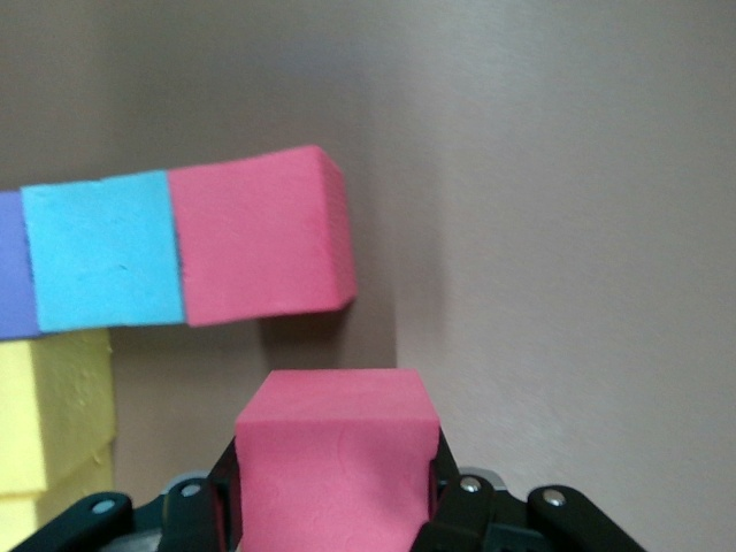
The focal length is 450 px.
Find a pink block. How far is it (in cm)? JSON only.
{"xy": [261, 221], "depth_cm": 16.4}
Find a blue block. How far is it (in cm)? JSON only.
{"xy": [100, 236], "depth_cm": 16.9}
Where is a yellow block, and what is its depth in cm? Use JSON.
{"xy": [58, 401], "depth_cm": 19.1}
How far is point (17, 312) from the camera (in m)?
0.174
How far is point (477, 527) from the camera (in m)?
0.094
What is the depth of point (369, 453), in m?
0.123
